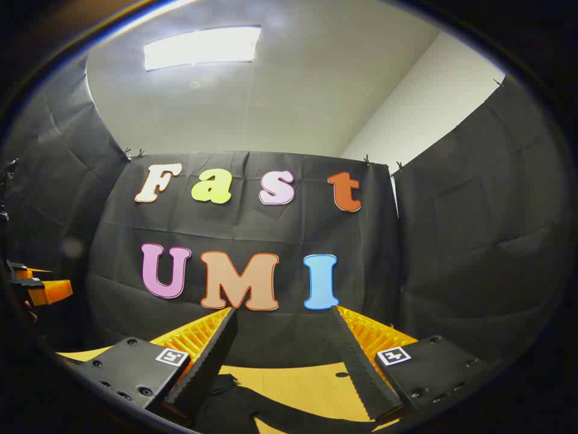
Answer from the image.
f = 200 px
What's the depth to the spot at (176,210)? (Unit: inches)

35.3 inches

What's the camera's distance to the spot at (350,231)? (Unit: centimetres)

97.0 centimetres

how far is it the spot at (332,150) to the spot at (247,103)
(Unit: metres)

1.410 metres

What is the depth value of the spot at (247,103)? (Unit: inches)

73.6 inches

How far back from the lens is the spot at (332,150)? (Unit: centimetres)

270.3 centimetres

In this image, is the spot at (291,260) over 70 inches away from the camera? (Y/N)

N

